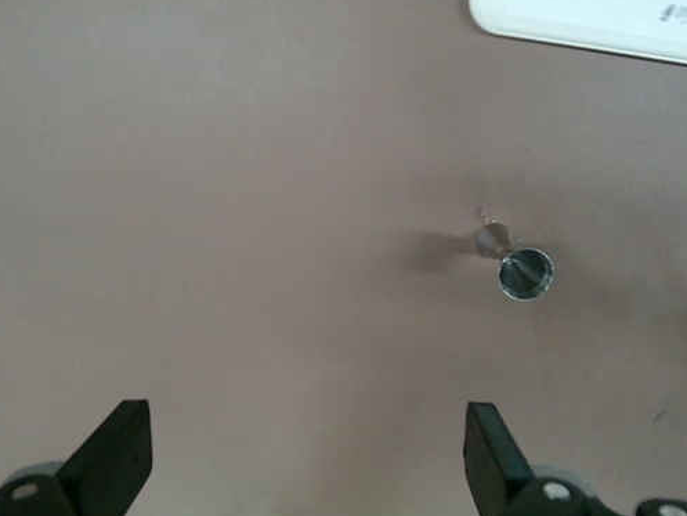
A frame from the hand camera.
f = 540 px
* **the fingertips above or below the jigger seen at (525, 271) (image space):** below
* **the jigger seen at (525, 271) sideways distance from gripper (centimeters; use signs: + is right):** 17.1
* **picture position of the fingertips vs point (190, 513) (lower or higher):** higher
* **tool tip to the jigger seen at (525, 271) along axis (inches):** 12.0
